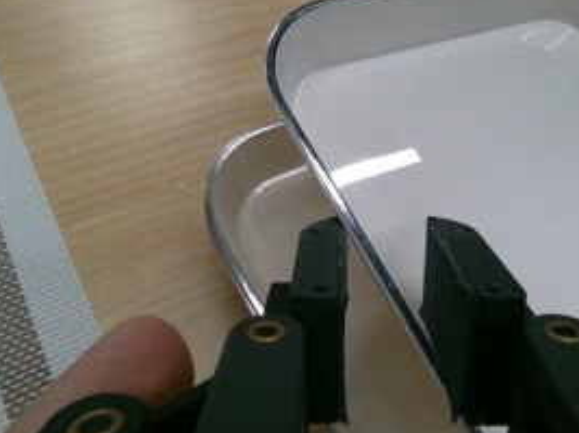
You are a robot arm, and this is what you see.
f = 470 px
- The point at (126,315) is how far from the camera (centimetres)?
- 14.0 cm
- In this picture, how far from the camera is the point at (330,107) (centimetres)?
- 15.9 cm
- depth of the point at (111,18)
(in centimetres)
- 21.6 cm
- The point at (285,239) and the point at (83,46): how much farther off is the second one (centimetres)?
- 5.0 cm
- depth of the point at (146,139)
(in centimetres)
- 17.9 cm
